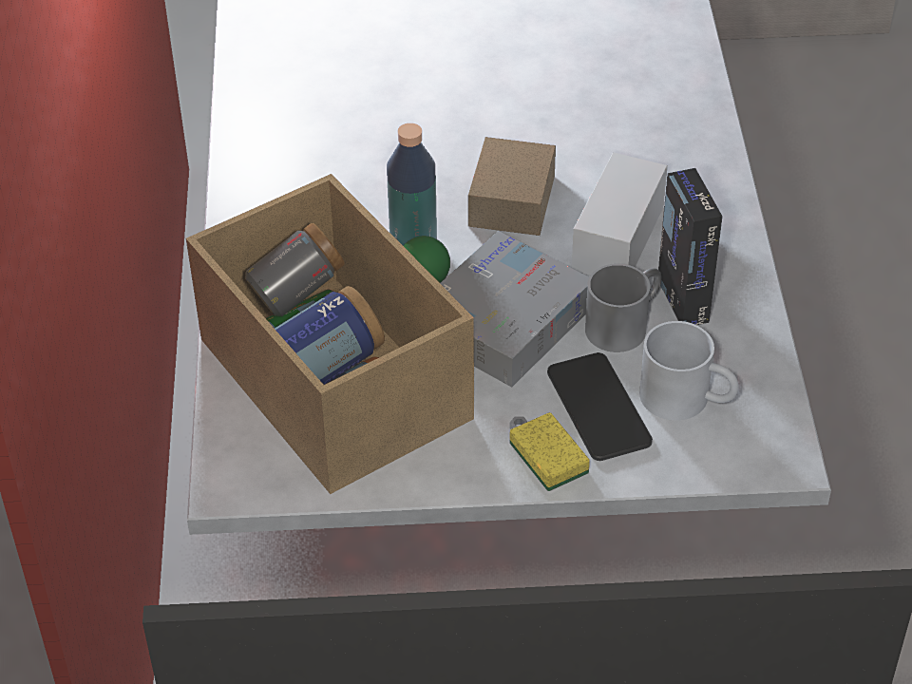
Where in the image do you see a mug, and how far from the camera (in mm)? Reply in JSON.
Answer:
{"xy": [618, 306], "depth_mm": 2239}

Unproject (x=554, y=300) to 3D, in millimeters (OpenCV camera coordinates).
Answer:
(119, -50, 2285)

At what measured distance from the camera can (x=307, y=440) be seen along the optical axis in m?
2.129

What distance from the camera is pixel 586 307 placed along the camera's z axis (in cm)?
228.8

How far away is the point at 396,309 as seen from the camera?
2254mm

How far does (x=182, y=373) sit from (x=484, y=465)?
1.466 metres

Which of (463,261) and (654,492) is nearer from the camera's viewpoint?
(654,492)

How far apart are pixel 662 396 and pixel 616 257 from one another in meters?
0.234

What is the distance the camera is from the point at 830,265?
3718mm

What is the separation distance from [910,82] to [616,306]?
83.16 inches

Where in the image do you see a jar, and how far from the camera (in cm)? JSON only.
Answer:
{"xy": [333, 333], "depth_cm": 211.7}

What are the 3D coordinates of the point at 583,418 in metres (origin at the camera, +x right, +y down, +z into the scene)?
(0.150, 0.090, 2.208)

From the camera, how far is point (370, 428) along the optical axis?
2.112 m

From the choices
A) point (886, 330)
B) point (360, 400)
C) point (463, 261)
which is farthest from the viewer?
point (886, 330)

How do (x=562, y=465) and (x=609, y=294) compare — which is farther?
(x=609, y=294)

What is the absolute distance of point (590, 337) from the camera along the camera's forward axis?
7.550 feet

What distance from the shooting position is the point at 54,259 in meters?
2.332

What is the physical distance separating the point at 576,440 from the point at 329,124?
0.661m

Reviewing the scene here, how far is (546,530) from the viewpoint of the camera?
3.262m
